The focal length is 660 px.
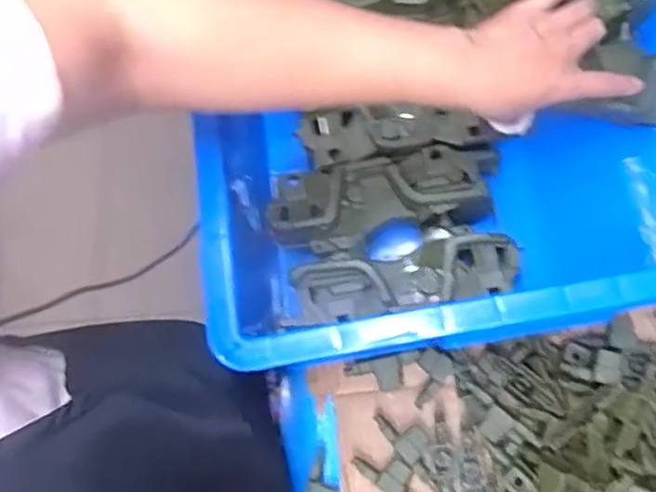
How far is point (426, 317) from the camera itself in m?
0.407

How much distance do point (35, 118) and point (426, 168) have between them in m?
0.310

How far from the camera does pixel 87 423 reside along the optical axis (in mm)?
253

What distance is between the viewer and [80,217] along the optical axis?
40.67 inches

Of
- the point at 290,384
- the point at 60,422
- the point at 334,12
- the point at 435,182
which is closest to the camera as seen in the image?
the point at 60,422

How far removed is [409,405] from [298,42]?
0.319 m

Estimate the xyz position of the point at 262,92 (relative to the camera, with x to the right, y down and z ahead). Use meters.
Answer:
(-0.034, -0.082, 0.351)

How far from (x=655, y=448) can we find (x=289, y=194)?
33.2 centimetres

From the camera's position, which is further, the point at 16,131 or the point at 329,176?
the point at 329,176

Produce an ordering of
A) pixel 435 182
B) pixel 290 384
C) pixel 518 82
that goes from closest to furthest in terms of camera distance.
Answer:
pixel 518 82 < pixel 435 182 < pixel 290 384

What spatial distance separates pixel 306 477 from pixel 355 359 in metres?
0.095

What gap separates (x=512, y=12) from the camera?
1.333 feet

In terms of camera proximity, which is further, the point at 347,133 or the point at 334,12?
the point at 347,133

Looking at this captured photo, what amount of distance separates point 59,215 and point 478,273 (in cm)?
74.7

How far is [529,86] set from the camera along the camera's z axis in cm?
39.8

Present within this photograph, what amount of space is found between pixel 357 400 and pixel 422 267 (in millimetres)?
123

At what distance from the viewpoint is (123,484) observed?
0.863ft

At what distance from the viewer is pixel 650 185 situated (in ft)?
1.760

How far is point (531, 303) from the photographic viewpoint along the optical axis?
40.0 centimetres

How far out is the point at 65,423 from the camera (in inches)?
9.51

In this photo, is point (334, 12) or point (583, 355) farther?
point (583, 355)

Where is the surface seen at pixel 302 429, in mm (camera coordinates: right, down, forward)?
(-18, 144, 551)

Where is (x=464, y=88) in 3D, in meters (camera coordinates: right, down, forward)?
(0.081, -0.094, 0.381)
